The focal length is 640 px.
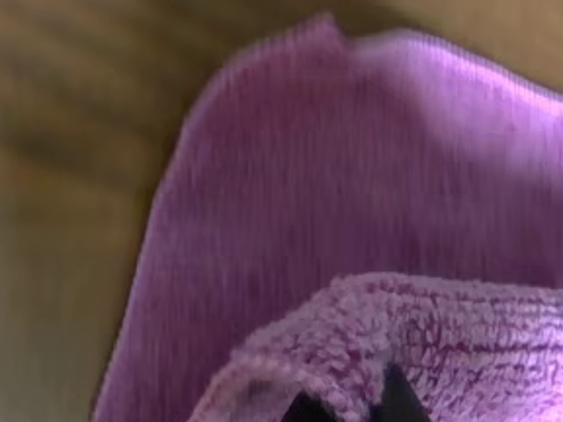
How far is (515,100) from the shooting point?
212 millimetres

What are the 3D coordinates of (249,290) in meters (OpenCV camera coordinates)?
(-0.008, 0.021, 0.174)

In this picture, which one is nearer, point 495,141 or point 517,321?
point 517,321

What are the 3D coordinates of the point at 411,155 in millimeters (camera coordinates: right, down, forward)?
(41, -18, 196)

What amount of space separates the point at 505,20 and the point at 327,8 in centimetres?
7.4

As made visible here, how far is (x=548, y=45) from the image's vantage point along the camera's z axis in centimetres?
22.5

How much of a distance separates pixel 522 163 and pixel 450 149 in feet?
0.110

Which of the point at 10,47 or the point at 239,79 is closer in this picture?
the point at 10,47

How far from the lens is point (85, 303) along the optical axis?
16.0 centimetres

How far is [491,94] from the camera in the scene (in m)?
0.208

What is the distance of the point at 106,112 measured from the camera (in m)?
0.158

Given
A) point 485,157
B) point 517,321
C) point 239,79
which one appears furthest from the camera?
point 485,157

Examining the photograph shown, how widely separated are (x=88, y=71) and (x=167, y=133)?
0.024 m

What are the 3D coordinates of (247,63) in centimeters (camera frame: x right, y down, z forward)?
(-0.9, -4.0, 17.3)

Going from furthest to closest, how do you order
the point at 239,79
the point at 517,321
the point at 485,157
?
the point at 485,157 → the point at 239,79 → the point at 517,321

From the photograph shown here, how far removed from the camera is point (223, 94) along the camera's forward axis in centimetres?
17.0

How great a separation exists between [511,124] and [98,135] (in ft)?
0.445

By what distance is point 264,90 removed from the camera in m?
0.174

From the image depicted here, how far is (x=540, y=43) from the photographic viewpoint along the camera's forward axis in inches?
8.81

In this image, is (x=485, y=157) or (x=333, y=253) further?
(x=485, y=157)

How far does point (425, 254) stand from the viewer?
200mm

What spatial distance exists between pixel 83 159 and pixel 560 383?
0.129m
